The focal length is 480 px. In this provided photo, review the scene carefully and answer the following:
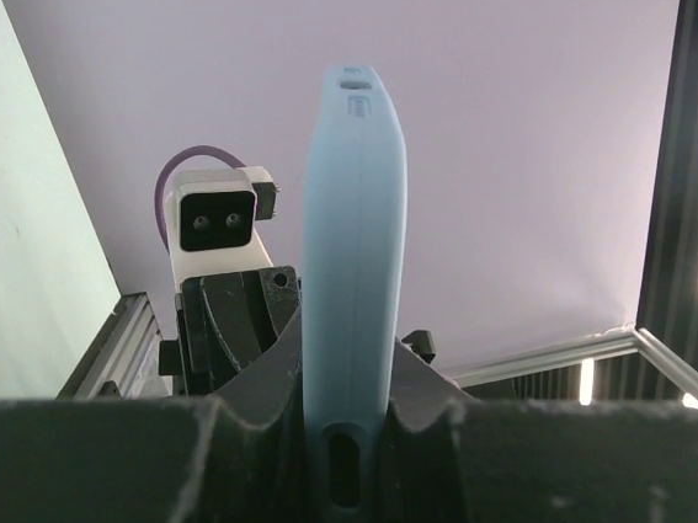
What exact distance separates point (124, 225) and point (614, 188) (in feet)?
2.764

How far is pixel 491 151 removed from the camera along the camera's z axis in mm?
794

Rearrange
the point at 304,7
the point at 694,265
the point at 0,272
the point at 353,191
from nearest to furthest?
the point at 353,191, the point at 0,272, the point at 304,7, the point at 694,265

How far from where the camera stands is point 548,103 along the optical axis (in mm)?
773

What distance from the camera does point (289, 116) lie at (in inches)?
28.54

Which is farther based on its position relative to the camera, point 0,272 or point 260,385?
point 0,272

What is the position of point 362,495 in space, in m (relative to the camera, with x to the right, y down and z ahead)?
(0.002, 0.038, 0.078)

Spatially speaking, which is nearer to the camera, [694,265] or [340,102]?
[340,102]

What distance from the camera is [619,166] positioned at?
0.841m

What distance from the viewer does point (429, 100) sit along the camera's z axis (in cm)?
74.3

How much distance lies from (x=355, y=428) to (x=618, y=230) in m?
0.968

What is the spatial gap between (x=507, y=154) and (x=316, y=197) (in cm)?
79.9

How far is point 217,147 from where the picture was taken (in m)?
0.729

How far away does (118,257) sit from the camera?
2.567 ft

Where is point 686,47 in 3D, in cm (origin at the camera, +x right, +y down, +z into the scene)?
(145.1, -92.2, 204.6)

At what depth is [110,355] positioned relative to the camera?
0.658 metres

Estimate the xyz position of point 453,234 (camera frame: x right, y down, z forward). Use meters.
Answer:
(0.184, -0.048, 0.848)

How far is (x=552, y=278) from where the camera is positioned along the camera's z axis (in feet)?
3.011

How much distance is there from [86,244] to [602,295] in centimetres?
91.9

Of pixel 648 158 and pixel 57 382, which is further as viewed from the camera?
pixel 648 158

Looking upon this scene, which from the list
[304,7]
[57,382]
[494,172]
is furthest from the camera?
[494,172]

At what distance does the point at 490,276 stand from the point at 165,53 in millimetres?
653

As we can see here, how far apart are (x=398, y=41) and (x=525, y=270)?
47.1 cm
